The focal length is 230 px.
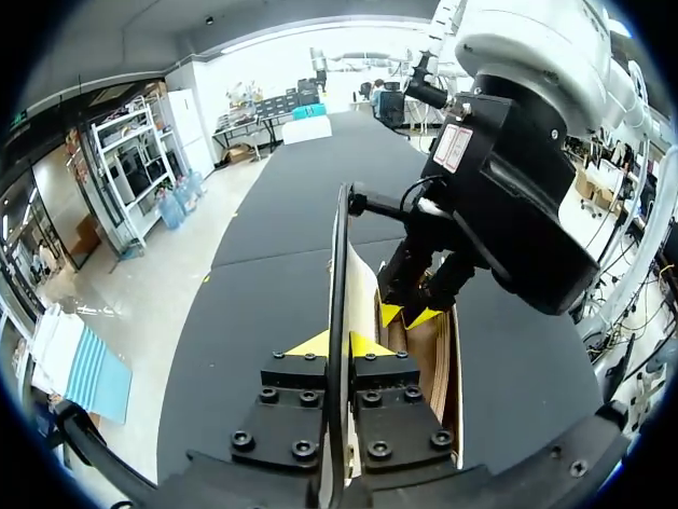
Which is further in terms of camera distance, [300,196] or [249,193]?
[249,193]

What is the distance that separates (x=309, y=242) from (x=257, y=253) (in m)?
0.124

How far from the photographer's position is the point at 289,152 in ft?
3.752

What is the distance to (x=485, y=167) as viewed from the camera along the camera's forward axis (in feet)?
0.263

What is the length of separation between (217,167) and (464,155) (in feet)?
19.355

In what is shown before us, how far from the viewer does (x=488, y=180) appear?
7.8 cm

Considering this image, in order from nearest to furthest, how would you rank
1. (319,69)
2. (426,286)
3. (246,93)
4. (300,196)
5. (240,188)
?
(426,286) → (300,196) → (319,69) → (240,188) → (246,93)

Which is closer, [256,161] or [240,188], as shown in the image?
[240,188]

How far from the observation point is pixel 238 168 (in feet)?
13.380

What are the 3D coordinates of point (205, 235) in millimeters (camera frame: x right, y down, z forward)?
(-1474, -205, 2208)

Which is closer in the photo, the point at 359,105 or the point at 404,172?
the point at 404,172

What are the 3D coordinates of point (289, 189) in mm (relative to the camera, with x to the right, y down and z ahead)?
(-168, -221, 741)

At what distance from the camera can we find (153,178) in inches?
108.66

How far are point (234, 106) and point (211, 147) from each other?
114.7cm

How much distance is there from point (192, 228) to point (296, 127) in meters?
1.969

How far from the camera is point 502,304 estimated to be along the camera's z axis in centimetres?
30.3

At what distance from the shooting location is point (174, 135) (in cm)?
308.6

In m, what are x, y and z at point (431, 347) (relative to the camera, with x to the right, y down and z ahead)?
(0.110, 0.111, 0.239)

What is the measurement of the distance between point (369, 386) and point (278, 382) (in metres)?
0.034

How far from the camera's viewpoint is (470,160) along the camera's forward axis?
0.294 ft

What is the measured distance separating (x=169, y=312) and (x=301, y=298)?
1.688 m

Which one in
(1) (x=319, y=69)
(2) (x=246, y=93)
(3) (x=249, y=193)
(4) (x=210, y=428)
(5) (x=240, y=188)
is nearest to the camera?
(4) (x=210, y=428)

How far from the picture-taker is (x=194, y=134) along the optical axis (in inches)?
145.93
